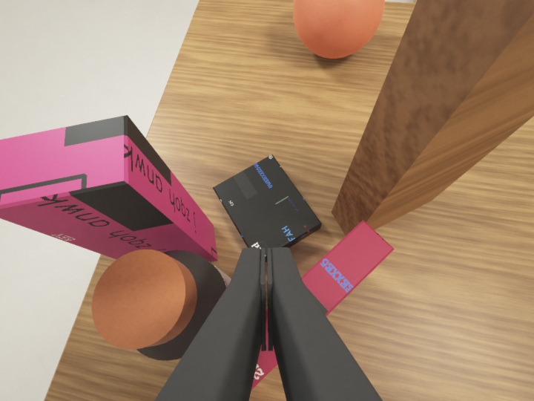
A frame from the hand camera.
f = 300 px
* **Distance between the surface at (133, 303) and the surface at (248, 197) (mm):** 111
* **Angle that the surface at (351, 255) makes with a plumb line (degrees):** 90
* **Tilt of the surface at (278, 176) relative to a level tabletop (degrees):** 0
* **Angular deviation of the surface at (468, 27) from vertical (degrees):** 0
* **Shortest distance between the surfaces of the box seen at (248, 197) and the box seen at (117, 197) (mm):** 12
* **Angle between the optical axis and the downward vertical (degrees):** 22
